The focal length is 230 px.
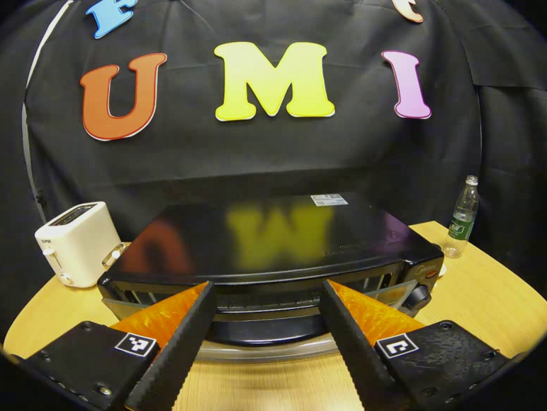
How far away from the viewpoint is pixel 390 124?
57.6 centimetres

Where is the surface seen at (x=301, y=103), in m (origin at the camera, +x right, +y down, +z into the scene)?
(0.075, -0.307, 0.548)

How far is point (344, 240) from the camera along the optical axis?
0.20m

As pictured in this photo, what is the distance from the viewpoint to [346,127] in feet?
1.88

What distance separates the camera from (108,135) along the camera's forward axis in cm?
49.0

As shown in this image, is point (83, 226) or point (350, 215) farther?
point (83, 226)

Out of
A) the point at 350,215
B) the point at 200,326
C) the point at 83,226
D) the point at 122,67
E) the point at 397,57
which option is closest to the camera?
the point at 200,326

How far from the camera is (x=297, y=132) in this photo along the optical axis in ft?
1.86

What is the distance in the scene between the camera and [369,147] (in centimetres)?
59.6

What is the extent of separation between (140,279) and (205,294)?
0.07 m

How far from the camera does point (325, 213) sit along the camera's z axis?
0.27 metres

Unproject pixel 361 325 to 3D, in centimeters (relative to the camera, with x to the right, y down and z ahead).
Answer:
(4.1, 6.5, 8.8)

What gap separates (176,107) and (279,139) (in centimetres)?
29.8

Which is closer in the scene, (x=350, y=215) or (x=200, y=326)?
(x=200, y=326)

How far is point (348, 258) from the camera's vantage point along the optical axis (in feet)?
0.56

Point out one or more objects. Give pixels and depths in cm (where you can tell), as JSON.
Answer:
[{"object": "clear water bottle", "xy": [463, 215]}, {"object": "white toaster", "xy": [78, 244]}, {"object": "black electric oven", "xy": [269, 236], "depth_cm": 21.7}, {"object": "wooden table", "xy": [489, 292]}]

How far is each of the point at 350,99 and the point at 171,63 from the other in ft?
1.72

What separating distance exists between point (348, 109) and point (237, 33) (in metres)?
0.42
